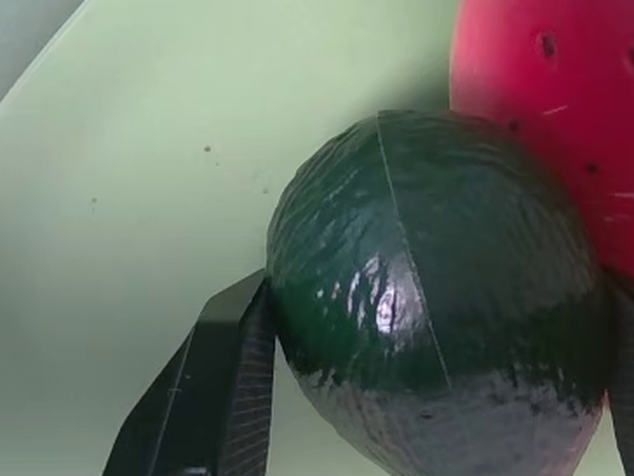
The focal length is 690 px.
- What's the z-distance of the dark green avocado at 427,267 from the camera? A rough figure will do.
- 4 inches
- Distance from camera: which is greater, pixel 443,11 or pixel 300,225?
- Pixel 443,11
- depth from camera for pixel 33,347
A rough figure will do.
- 6 inches
